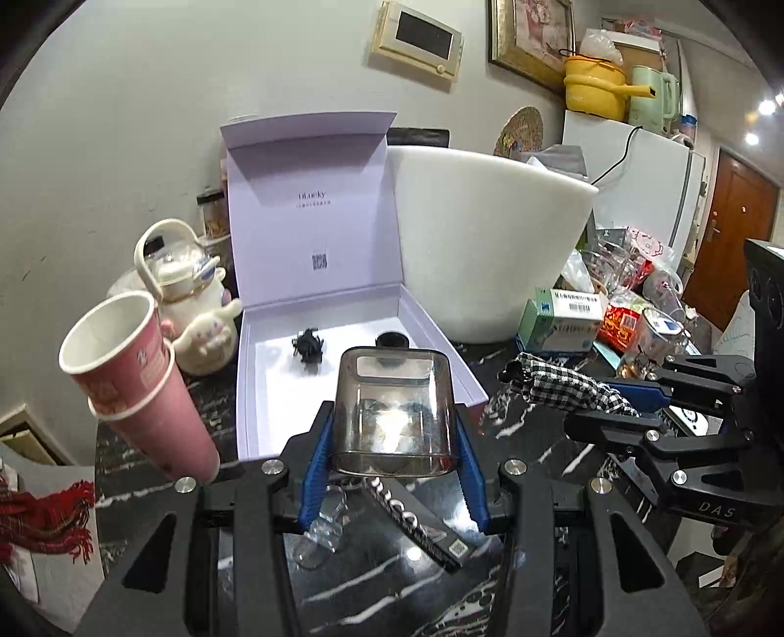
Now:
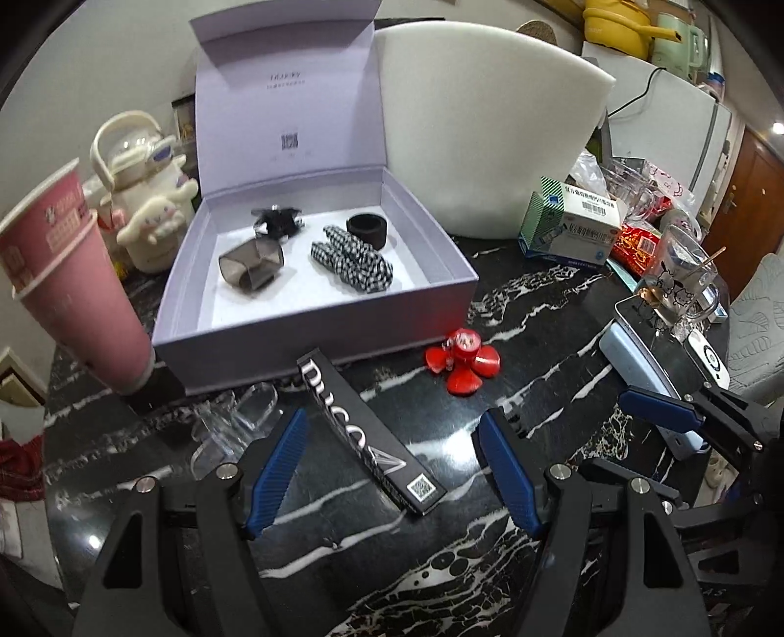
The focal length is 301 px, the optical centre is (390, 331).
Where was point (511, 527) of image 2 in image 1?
hidden
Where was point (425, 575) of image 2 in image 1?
[462, 608]
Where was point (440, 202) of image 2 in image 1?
[450, 314]
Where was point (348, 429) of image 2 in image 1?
[404, 515]
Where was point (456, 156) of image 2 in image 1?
[464, 277]
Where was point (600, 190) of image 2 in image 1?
[584, 285]
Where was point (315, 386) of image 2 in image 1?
[375, 486]
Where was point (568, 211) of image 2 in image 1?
[558, 316]
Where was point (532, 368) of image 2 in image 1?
[530, 455]
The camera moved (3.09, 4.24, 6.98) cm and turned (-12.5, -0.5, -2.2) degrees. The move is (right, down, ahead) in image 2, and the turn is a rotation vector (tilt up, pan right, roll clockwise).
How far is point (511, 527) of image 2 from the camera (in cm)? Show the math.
In image 1: hidden, so can't triangulate
Depth ≈ 14.3 cm
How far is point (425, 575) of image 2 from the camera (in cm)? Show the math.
In image 1: (462, 608)
Lens distortion: too large to triangulate
Depth ≈ 12.6 cm
